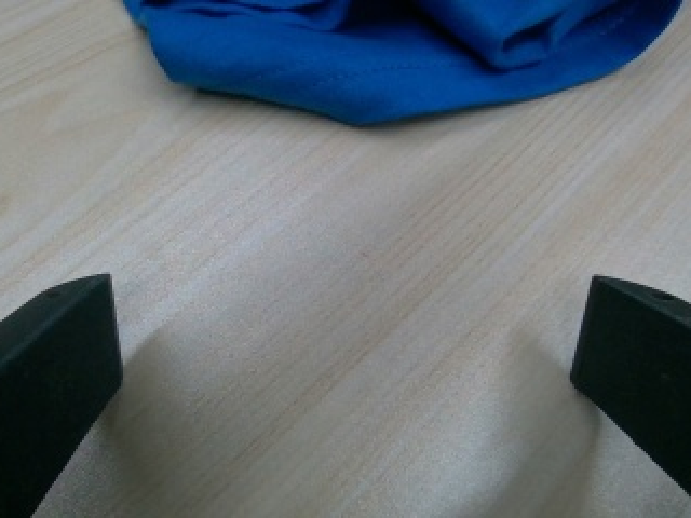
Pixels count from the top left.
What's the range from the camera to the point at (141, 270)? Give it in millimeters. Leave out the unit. 104
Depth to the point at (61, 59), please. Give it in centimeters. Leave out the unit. 13.2
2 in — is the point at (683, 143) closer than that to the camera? No.
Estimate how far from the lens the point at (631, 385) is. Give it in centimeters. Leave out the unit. 7.7
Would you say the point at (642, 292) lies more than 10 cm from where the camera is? No.
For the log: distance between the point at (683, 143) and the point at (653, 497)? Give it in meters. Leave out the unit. 0.093
